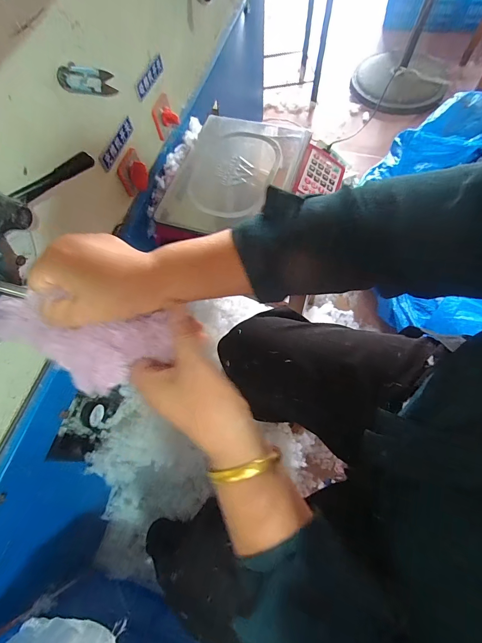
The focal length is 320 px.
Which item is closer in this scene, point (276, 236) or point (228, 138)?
point (276, 236)

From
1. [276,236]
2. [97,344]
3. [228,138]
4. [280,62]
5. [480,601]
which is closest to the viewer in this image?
[480,601]

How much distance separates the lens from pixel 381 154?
4.370 feet

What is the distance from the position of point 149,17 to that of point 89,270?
0.60m

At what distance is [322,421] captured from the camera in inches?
18.20

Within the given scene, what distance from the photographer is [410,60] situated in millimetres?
1545

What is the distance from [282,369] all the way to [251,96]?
4.307 feet

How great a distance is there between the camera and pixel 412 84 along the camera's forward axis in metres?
1.43

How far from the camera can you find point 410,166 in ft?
3.83

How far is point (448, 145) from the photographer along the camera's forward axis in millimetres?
1158

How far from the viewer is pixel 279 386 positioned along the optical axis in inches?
18.20

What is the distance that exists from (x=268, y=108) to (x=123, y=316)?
5.235 ft

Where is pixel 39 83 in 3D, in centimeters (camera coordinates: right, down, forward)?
(-23.6, -27.8, 37.7)

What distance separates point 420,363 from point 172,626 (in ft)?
2.38

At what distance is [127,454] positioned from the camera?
2.098 feet

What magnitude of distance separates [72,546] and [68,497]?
191 mm

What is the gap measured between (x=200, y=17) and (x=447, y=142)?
958 mm

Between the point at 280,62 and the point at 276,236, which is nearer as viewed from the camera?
the point at 276,236

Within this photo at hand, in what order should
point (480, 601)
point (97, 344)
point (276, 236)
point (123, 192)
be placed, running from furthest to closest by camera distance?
point (123, 192) → point (276, 236) → point (97, 344) → point (480, 601)

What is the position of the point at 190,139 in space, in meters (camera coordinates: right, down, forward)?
(-0.101, -0.365, 0.649)

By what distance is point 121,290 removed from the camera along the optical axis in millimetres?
264

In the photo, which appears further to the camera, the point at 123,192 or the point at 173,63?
the point at 173,63

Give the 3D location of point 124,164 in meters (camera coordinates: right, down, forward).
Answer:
(-0.201, -0.270, 0.557)
